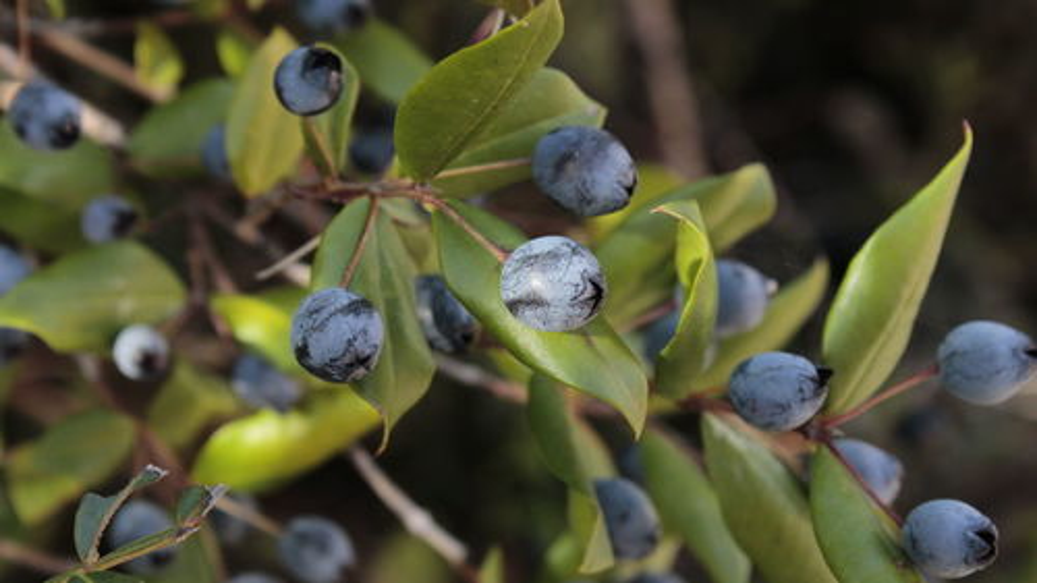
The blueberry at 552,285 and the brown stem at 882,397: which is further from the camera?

the brown stem

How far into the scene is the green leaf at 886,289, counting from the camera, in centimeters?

16.5 cm

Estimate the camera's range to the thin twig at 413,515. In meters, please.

0.204 m

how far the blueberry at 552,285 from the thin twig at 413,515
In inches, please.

2.7 in

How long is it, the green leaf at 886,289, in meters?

0.028 m

